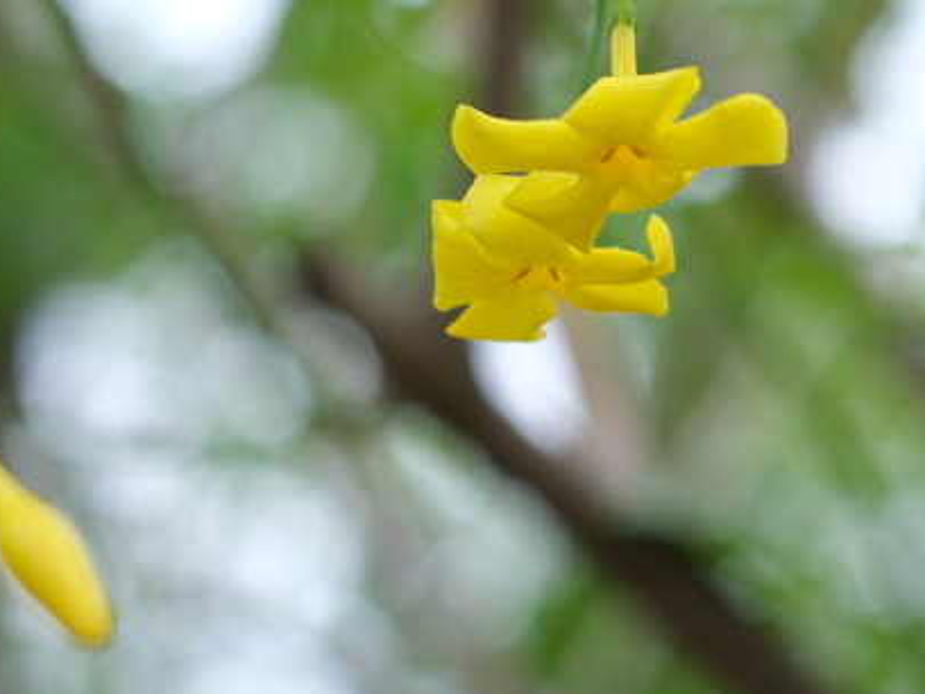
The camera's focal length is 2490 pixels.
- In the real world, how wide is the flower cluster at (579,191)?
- 2.6 cm.
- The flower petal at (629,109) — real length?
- 1.3 cm.
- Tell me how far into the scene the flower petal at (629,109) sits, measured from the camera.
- 16.5 cm.
